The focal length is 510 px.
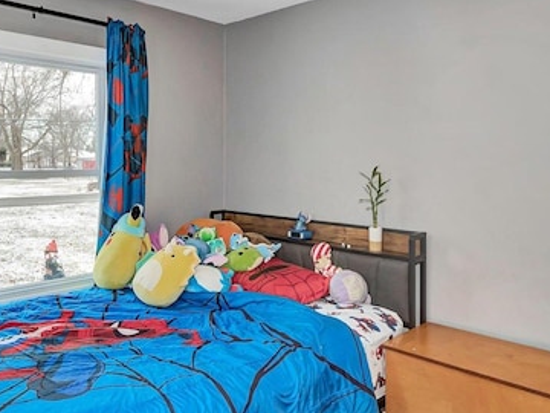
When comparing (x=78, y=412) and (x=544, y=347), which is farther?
(x=544, y=347)

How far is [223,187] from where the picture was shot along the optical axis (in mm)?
4007

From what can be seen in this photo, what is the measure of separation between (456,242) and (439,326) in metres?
0.46

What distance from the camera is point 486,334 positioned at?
8.80 ft

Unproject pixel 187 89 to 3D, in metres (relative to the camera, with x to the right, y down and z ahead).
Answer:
(-0.65, -0.87, 3.68)

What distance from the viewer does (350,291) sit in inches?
113

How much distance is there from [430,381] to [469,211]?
89 centimetres

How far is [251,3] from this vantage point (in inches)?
133

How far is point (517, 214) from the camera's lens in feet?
8.39

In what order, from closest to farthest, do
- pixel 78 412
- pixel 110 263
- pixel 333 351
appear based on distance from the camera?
pixel 78 412 < pixel 333 351 < pixel 110 263

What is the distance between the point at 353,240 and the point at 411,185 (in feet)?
1.67

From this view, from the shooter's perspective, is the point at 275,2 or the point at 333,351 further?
the point at 275,2

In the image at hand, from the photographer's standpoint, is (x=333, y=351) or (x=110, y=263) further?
(x=110, y=263)

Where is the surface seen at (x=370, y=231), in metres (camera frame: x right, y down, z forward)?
(0.55, 0.14, 3.02)

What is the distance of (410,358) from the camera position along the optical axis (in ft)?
7.91

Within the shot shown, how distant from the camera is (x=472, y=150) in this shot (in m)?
2.68

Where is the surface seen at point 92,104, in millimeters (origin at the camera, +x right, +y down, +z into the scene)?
(-1210, -673, 3265)

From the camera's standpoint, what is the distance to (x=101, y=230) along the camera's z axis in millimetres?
3161

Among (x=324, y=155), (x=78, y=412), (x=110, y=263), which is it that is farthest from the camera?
(x=324, y=155)

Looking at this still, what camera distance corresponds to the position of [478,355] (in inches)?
94.5

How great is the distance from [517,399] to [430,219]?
102cm

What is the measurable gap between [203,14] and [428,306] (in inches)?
98.0

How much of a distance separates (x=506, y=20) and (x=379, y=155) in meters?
0.97
